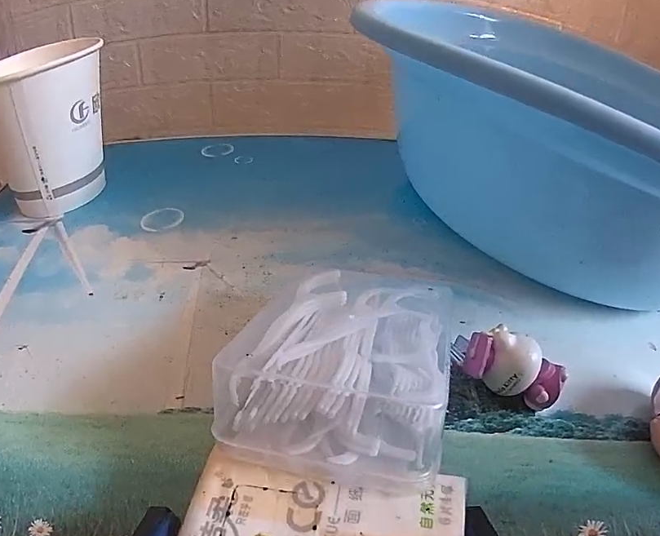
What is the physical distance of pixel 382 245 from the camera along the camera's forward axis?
8.99 inches

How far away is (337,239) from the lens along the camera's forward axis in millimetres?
230

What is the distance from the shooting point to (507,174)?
180 millimetres

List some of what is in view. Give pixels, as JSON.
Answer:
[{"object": "clear floss-pick box", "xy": [342, 371]}]

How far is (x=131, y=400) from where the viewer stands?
0.151m

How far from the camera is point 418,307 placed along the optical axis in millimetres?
149

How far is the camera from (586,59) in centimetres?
31.2

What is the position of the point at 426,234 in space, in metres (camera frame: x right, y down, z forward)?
(0.046, -0.017, 0.240)

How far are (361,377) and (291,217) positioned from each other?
141 millimetres

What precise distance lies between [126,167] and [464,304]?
0.209m

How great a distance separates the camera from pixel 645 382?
0.176m

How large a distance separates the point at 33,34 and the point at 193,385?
2.387 ft

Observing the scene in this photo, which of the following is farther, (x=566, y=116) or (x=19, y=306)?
(x=19, y=306)

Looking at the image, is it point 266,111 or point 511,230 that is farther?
point 266,111

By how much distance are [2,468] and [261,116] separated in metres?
0.676

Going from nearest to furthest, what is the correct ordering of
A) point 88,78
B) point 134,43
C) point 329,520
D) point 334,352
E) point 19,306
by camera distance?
point 329,520 → point 334,352 → point 19,306 → point 88,78 → point 134,43

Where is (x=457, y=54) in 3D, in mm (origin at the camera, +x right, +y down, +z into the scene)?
(40, -71, 149)

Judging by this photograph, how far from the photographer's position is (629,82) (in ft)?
0.986
